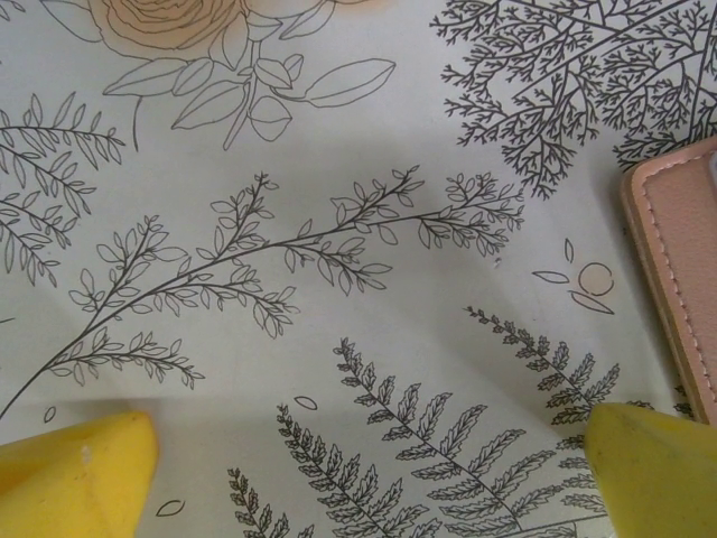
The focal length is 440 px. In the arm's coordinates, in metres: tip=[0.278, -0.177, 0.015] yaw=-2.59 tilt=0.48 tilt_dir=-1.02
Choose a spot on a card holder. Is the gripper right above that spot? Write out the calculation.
Card holder: pixel (668, 191)
Where the gripper would land: (370, 427)
Offset right in the picture ≈ 0.062 m
Offset up in the picture ≈ 0.049 m
Picture right, in the arm's axes = (cos(yaw), sin(yaw)) = (cos(-2.59), sin(-2.59)) = (-0.852, -0.524)
Picture up, in the arm's axes = (-sin(yaw), cos(yaw)) = (0.524, -0.852)
Move = offset right * picture right + offset up * picture up = 0.062 * (-0.852, -0.524) + 0.049 * (0.524, -0.852) = (-0.027, -0.074) m
Goal = tip + move = (0.278, -0.177) + (-0.027, -0.074) = (0.251, -0.251) m
Distance to move = sqrt((-0.027)^2 + (-0.074)^2) = 0.079 m
Lined up (within 0.02 m)? 0.079 >= 0.02, so no
